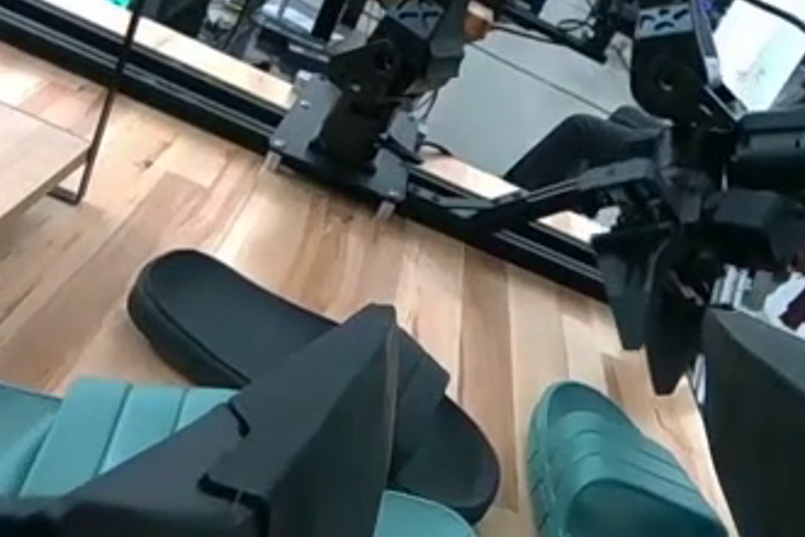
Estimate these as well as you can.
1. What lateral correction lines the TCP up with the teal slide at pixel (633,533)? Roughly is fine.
7 centimeters right
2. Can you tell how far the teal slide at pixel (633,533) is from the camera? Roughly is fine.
46 centimeters
